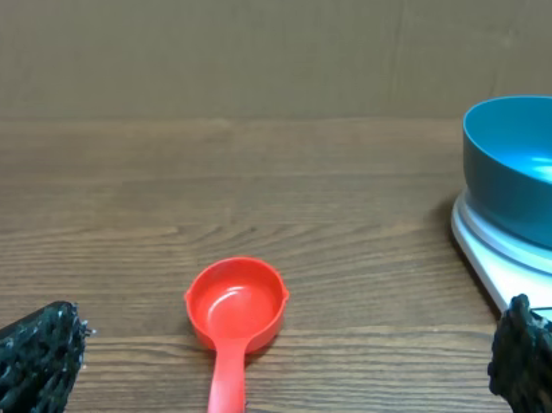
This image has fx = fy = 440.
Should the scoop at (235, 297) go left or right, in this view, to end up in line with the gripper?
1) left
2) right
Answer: 2
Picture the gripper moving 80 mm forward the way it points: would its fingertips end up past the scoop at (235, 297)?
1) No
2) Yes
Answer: 1
